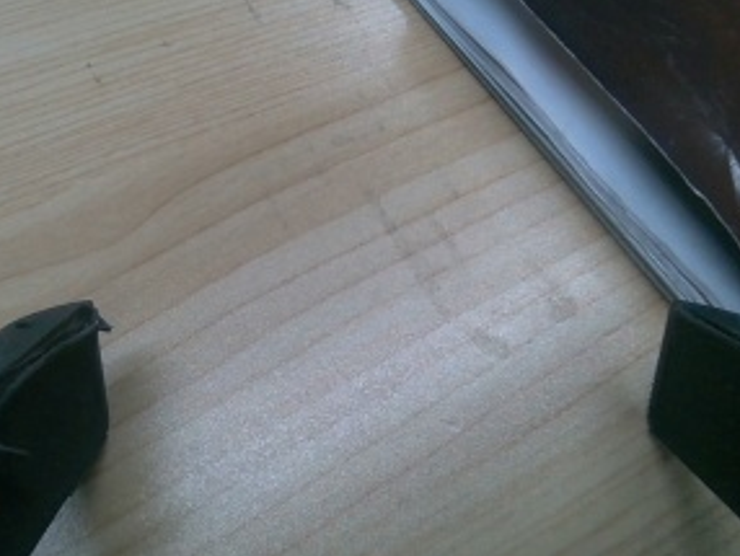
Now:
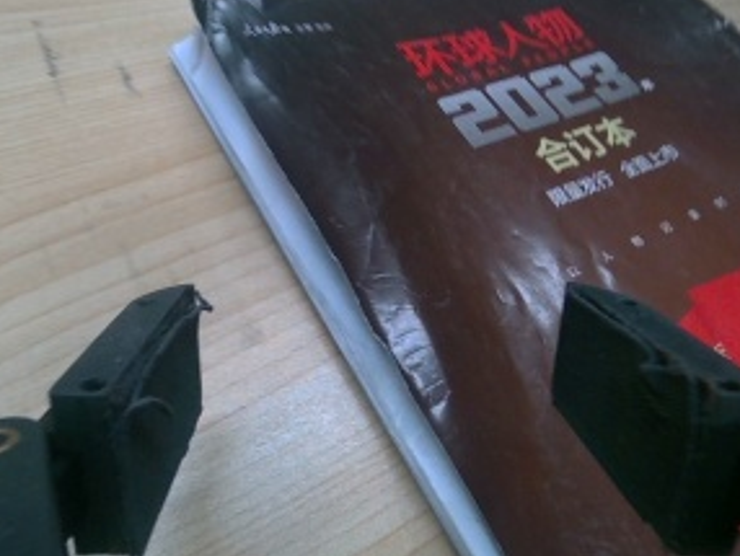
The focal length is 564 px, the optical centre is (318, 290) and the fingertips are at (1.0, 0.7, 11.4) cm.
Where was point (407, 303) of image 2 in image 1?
out of view
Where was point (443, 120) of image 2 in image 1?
out of view
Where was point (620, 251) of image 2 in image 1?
out of view
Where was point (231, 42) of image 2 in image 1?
out of view
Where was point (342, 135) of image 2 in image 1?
[647, 32]
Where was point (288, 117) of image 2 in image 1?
[576, 9]
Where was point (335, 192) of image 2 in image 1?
[666, 105]
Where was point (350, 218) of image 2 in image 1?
[698, 139]
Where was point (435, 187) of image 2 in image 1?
out of view
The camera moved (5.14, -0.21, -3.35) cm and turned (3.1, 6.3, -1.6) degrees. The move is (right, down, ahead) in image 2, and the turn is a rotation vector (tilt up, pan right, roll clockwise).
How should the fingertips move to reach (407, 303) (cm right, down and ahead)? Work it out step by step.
Match in image 1: out of view, so can't triangulate
Depth ≈ 14.6 cm
Right of the camera = (x - centre x) · depth / focal length = (407 - 318) · 14.6 / 564 = 2.3 cm
Down from the camera = (y - centre y) · depth / focal length = (303 - 290) · 14.6 / 564 = 0.3 cm
From the fingertips = (right, down, depth) - fingertips = (2.3, 0.3, 14.6) - (1.0, 0.7, 11.4) = (1.3, -0.4, 3.2) cm
Would closing now pinch that exact spot? no
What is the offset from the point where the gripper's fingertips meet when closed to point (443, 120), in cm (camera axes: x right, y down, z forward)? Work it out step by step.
Match in image 1: out of view, so can't triangulate
Depth ≈ 18.1 cm
Right of the camera = (x - centre x) · depth / focal length = (443 - 318) · 18.1 / 564 = 4.0 cm
Down from the camera = (y - centre y) · depth / focal length = (120 - 290) · 18.1 / 564 = -5.5 cm
From the fingertips = (right, down, depth) - fingertips = (4.0, -5.5, 18.1) - (1.0, 0.7, 11.4) = (3.0, -6.2, 6.7) cm
Would closing now pinch that exact spot? no
